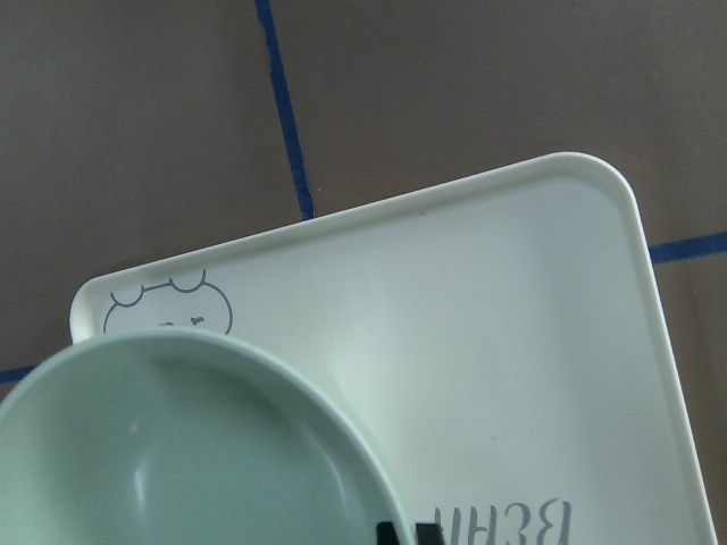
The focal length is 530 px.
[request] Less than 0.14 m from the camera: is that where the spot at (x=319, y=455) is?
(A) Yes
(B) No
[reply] B
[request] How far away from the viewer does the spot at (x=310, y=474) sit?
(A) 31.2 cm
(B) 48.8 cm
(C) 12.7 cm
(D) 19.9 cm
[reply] D
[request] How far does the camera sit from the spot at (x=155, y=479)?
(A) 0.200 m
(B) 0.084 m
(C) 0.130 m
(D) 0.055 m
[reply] A
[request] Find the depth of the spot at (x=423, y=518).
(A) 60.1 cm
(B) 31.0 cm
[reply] B
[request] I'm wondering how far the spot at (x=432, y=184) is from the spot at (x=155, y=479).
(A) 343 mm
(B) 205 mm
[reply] B
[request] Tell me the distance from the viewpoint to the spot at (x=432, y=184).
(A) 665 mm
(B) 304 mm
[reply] B
